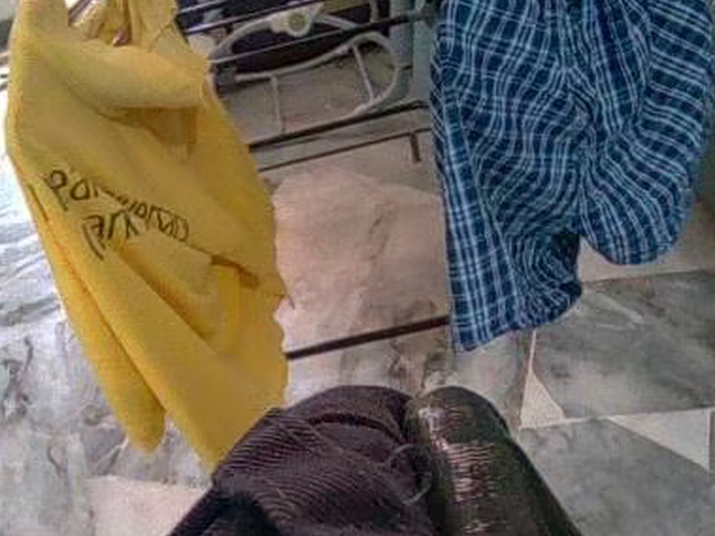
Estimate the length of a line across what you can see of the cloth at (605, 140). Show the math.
Real span ≈ 22.1 cm
Edge pixels: (436, 140), (704, 140)
Span in the image = 704 - 436 = 268 px
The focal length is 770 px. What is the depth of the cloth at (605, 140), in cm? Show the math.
Depth = focal length · real span / span in the image = 770 · 22.1 / 268 = 63.5 cm
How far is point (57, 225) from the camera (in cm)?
59.1
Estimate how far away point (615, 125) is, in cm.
66.0
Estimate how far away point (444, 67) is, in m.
0.661
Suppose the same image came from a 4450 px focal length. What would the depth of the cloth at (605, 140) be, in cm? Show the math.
Depth = focal length · real span / span in the image = 4450 · 22.1 / 268 = 367.0 cm
